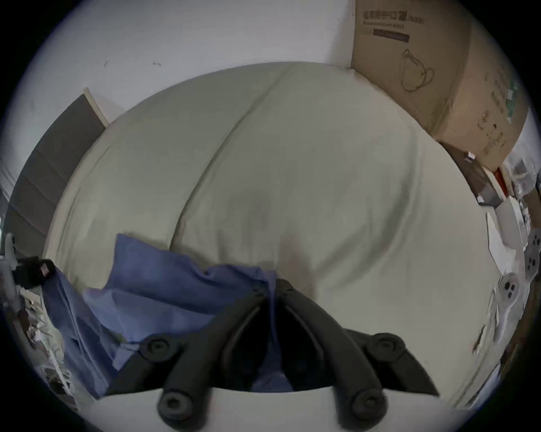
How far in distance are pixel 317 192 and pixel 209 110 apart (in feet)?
0.885

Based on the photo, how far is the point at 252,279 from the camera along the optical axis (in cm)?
11.5

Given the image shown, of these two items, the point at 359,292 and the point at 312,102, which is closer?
the point at 359,292

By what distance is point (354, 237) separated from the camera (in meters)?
0.120

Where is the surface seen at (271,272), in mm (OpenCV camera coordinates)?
(1, 43, 116)

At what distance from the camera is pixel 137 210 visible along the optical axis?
0.510ft

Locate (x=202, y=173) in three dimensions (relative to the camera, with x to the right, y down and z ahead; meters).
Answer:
(-0.077, -0.049, 0.167)

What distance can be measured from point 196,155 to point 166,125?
6.99 inches

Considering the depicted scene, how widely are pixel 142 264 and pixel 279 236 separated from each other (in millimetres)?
135

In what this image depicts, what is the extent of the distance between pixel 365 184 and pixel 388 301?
4.44 inches

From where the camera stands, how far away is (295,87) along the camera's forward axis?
0.278 metres

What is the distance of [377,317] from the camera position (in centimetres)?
8.8

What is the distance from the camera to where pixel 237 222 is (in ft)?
0.444

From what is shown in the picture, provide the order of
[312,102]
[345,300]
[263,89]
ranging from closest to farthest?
[345,300] < [312,102] < [263,89]

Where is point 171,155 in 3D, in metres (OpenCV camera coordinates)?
(-0.145, -0.089, 0.195)

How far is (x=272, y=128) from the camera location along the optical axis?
0.195 m

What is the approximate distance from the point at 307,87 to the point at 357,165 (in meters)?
0.263

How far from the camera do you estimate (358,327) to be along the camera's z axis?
0.287 feet

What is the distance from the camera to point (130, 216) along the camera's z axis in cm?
15.3

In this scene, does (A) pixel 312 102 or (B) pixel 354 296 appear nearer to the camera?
(B) pixel 354 296

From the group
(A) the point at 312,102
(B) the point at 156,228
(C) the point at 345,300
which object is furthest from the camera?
(A) the point at 312,102

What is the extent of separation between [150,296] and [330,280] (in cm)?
16.1

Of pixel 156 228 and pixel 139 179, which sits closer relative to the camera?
pixel 156 228
